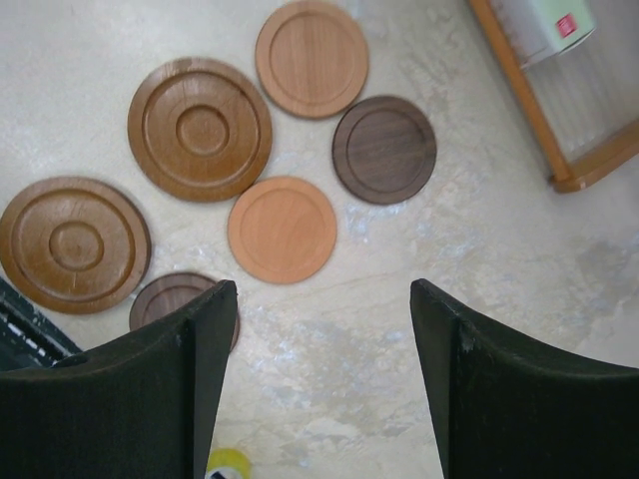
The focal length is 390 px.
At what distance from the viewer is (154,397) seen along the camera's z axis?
0.08 m

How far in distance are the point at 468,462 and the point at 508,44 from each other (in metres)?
0.32

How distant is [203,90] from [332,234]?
15.2cm

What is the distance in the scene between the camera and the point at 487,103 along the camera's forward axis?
33.9cm

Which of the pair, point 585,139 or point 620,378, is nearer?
point 620,378

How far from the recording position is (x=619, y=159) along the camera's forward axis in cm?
32.0

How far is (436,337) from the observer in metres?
0.12

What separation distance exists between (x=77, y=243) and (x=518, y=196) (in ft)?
1.24

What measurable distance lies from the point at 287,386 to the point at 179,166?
0.21 meters

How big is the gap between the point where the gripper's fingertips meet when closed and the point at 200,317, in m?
0.05

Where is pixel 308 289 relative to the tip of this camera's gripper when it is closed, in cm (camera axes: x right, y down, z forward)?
(-1.5, 2.4, 19.4)

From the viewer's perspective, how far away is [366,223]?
34.1 cm

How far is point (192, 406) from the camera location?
0.330 ft

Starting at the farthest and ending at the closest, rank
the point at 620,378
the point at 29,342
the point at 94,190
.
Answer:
the point at 29,342, the point at 94,190, the point at 620,378

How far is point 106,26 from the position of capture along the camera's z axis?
0.29 m

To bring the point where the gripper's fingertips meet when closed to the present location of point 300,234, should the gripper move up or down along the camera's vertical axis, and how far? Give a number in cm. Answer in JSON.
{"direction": "up", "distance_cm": 2.5}

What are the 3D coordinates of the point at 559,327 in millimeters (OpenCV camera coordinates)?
(231, 82, 384)

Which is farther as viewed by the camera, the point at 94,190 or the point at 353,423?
the point at 353,423

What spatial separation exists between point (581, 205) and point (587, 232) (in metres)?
0.03

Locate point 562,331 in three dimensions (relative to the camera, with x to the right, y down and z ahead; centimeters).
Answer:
(23.4, 8.6, 38.5)

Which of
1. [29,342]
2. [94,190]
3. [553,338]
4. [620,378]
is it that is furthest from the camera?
[553,338]

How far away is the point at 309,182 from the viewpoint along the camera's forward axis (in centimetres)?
32.5

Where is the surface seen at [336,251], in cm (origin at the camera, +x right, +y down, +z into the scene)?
(0.9, 0.6, 34.2)

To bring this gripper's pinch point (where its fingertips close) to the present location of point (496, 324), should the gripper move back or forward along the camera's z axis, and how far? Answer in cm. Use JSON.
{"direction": "back", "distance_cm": 5.3}

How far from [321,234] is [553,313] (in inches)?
9.59

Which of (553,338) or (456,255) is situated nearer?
(456,255)

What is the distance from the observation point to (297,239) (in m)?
0.33
